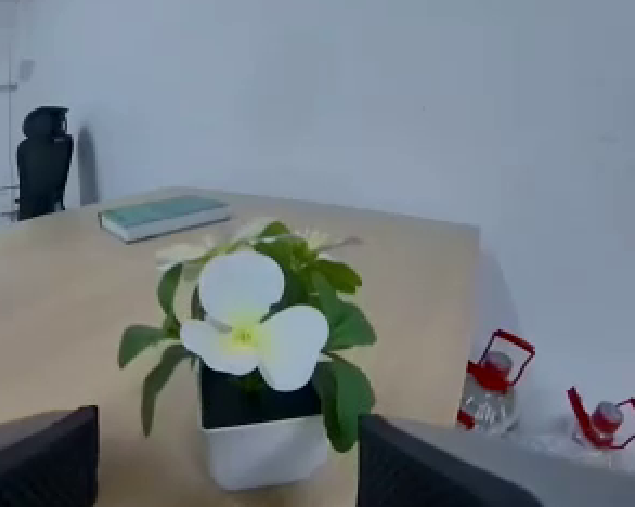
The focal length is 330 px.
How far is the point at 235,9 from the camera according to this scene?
85.3cm

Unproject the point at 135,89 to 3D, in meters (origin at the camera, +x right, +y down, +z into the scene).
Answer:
(-0.705, -0.688, 1.124)

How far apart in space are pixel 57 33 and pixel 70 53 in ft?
0.77

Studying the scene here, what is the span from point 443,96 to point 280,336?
2.507 feet

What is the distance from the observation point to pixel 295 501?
152mm

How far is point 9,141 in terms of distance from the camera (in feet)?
5.38

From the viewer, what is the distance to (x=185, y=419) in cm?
19.2

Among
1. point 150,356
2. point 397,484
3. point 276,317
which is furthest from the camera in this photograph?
point 150,356

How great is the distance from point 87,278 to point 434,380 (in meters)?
0.43

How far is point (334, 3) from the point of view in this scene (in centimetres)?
74.0

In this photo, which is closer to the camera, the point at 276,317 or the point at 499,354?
the point at 276,317

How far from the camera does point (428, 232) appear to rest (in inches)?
26.47

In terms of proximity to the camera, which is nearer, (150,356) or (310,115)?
(150,356)

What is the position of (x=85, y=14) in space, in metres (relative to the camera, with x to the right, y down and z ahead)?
(-1.047, -1.218, 1.142)

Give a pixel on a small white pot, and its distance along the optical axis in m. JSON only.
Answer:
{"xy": [261, 447], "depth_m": 0.141}

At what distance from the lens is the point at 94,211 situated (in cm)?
74.4

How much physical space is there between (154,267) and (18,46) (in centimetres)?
256.2

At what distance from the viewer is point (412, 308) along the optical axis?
37.4cm
